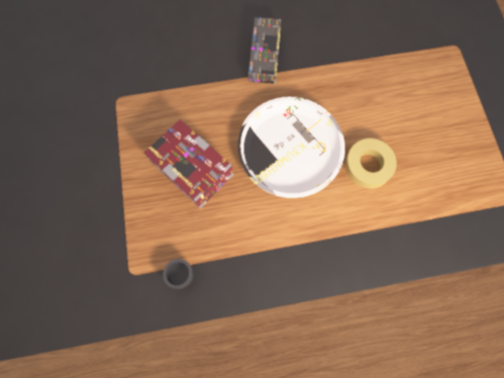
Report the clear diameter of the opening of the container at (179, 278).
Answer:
3 cm.
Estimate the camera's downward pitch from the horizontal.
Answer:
75 degrees.
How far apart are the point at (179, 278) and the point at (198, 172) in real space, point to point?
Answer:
13 cm.
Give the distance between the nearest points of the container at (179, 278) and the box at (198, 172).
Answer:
7 cm.
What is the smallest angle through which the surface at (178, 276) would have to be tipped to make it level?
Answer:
0 degrees.
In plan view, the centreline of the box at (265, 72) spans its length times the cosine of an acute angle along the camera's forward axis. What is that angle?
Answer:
9 degrees.
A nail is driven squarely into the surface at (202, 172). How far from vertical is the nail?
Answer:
0 degrees.
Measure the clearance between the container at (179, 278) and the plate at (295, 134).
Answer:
13 cm.
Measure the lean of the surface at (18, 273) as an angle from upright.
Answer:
90 degrees.
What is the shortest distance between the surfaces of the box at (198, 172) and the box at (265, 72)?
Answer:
12 cm.
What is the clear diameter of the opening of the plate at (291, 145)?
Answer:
13 cm.
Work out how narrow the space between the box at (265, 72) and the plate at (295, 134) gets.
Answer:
3 cm.
